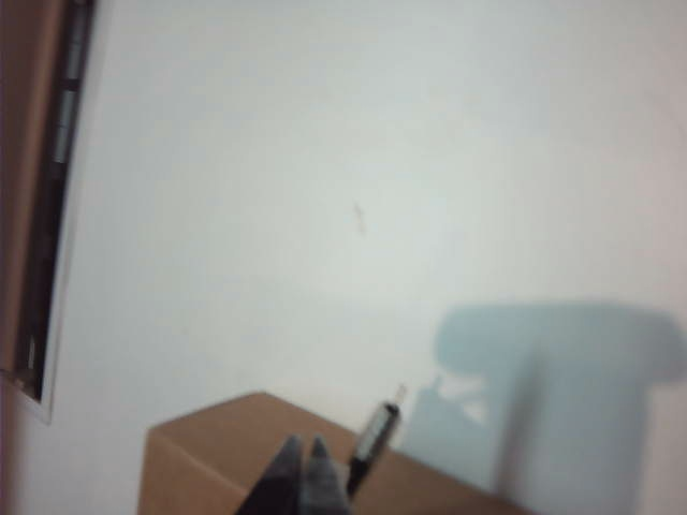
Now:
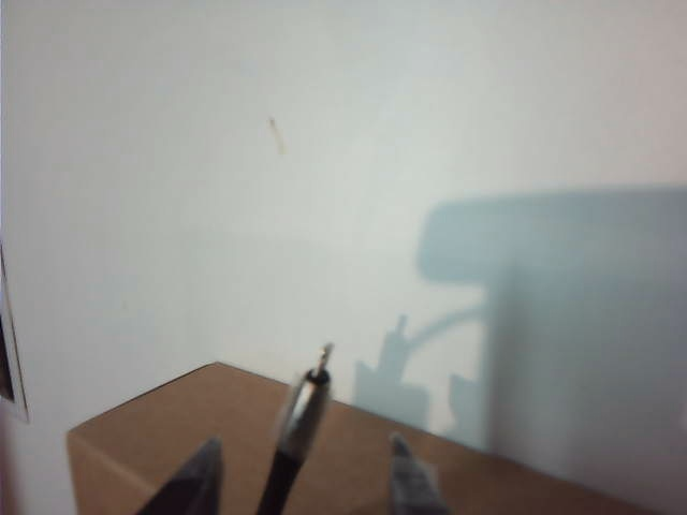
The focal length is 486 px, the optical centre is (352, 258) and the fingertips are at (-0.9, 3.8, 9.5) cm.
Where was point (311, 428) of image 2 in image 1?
[382, 445]
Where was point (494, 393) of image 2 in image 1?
[506, 449]
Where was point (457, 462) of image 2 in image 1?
[471, 499]
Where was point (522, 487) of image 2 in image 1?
out of view
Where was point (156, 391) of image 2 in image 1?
[218, 407]
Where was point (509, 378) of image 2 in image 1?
[520, 438]
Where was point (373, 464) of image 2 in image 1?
[404, 489]
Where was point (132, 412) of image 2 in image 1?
[202, 421]
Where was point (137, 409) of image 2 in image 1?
[206, 419]
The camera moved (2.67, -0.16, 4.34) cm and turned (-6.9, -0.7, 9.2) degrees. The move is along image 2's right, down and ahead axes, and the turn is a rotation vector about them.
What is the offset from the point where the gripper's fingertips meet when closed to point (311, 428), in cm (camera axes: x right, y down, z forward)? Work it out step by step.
Same point in image 1: (382, 445)
Lens distortion: small
With the camera's turn undone = (382, 445) rotated by (6.9, 0.7, -9.2) degrees = (411, 374)
Shift in x = 411 − 311 = 100 px
Pixels from centre = 411 − 352 = 59 px
Depth = (focal length × move right − pixels from centre × move ahead) / shift = (486 × 2.67 − 59 × 4.34) / 100 = (1297.62 − 256.06) / 100 = 1041.56 / 100 = 10.4 cm
Right of the camera = (x − centre x) × depth / focal length = (311 − 352) × 10.4 / 486 = -0.9 cm
Down from the camera = (y − centre y) × depth / focal length = (428 − 258) × 10.4 / 486 = 3.6 cm
From the fingertips = (right, down, depth) − fingertips = (-0.9, 3.6, 10.4) − (-0.9, 3.8, 9.5) = (0.0, -0.2, 0.9) cm
Between the fingers? maybe
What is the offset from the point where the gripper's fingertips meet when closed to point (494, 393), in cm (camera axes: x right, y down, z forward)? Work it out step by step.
Same point in image 1: (506, 449)
Lens distortion: small
With the camera's turn undone = (506, 449) rotated by (6.9, 0.7, -9.2) degrees = (530, 359)
Shift in x = 530 − 494 = 36 px
Pixels from centre = 530 − 352 = 178 px
Depth = (focal length × move right − pixels from centre × move ahead) / shift = (486 × 2.67 − 178 × 4.34) / 36 = (1297.62 − 772.52) / 36 = 525.1 / 36 = 14.6 cm
Right of the camera = (x − centre x) × depth / focal length = (494 − 352) × 14.6 / 486 = 4.3 cm
Down from the camera = (y − centre y) × depth / focal length = (393 − 258) × 14.6 / 486 = 4.1 cm
From the fingertips = (right, down, depth) − fingertips = (4.3, 4.1, 14.6) − (-0.9, 3.8, 9.5) = (5.2, 0.3, 5.1) cm
Between the fingers? no
